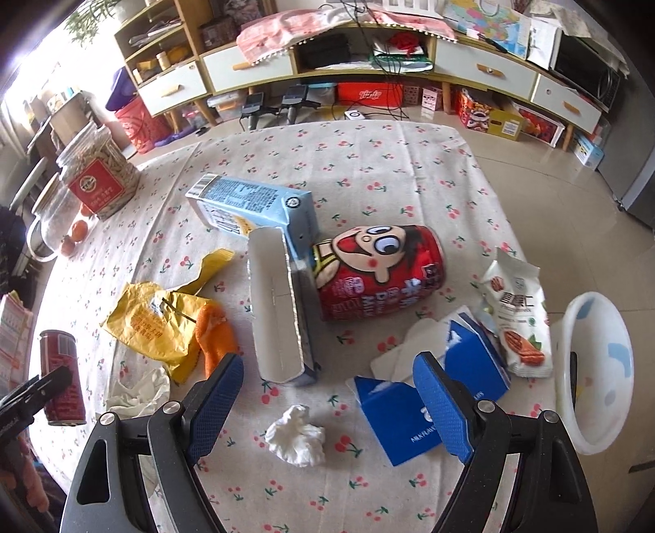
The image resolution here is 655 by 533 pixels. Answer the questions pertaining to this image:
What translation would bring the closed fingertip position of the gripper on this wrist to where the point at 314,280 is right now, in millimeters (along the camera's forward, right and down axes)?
(17, -10, -41)

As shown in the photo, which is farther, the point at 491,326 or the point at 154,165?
the point at 154,165

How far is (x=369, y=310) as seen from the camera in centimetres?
15.7

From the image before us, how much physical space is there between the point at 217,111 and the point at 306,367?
130.9 centimetres

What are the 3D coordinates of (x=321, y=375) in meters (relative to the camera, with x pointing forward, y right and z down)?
(0.166, -0.005, 0.060)

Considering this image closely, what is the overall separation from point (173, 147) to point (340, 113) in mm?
852

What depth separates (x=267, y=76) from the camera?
0.735 metres

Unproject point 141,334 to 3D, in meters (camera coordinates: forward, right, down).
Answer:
(0.169, -0.161, 0.039)

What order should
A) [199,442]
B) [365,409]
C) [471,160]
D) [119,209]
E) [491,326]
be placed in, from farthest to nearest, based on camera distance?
[119,209], [471,160], [491,326], [365,409], [199,442]

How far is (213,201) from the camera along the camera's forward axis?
184 millimetres

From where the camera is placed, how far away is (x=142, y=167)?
0.320m

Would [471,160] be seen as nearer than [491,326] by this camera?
No

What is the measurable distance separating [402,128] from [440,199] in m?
0.135

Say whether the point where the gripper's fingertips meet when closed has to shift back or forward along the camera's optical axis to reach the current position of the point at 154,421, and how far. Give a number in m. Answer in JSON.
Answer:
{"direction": "back", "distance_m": 0.070}

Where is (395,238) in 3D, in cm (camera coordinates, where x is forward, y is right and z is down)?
(14.9, 4.1, -3.1)

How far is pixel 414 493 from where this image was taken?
0.399ft

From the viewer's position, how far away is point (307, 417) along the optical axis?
0.146 meters

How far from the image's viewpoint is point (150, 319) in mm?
183

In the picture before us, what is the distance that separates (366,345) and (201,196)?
0.597ft

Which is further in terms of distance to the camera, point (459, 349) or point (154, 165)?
point (154, 165)

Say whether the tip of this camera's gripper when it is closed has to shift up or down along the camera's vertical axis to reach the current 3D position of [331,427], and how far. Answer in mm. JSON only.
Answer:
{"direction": "down", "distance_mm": 56}

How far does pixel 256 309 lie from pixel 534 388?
0.711 ft

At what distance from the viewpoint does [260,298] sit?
0.131m

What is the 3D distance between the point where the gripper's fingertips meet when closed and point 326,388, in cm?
4.6

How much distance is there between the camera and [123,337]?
166mm

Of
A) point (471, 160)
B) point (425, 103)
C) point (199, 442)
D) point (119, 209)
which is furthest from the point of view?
point (425, 103)

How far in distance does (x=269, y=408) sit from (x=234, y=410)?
0.093ft
